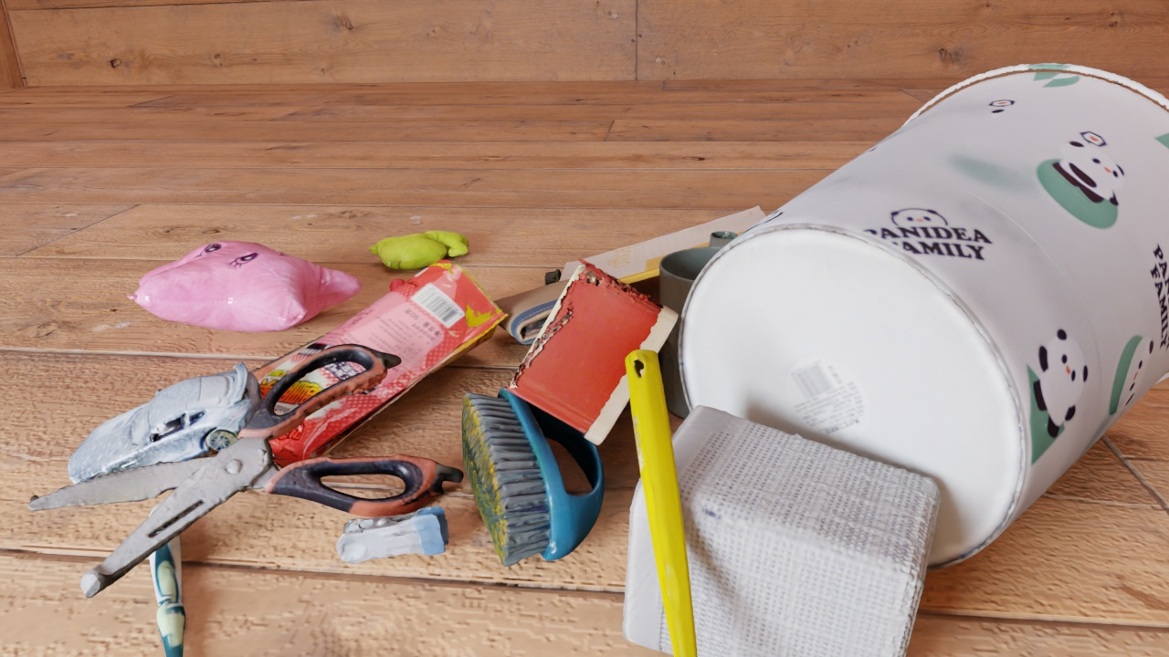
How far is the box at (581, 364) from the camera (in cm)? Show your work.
Edges: (631, 287), (553, 417)
Real size: about 9.4 cm
Size in the image = sqrt((631 - 553)^2 + (417 - 287)^2) = 152 px
Focal length: about 840 px
Depth = focal length * real size / size in the image = 840 * 9.4 / 152 = 51.9 cm
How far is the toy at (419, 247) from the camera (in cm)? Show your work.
Edges: (371, 253), (466, 238)
Real size: about 10.4 cm
Size in the image = sqrt((466 - 371)^2 + (253 - 238)^2) = 96 px
Depth = focal length * real size / size in the image = 840 * 10.4 / 96 = 91.0 cm
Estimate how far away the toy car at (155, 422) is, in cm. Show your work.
Edges: (68, 462), (260, 397)
Real size: about 12.5 cm
Size in the image = sqrt((260 - 68)^2 + (462 - 397)^2) = 203 px
Depth = focal length * real size / size in the image = 840 * 12.5 / 203 = 51.7 cm
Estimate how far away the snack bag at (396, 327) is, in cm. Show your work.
Edges: (270, 440), (487, 296)
Real size: about 18.7 cm
Size in the image = sqrt((487 - 270)^2 + (440 - 296)^2) = 260 px
Depth = focal length * real size / size in the image = 840 * 18.7 / 260 = 60.4 cm
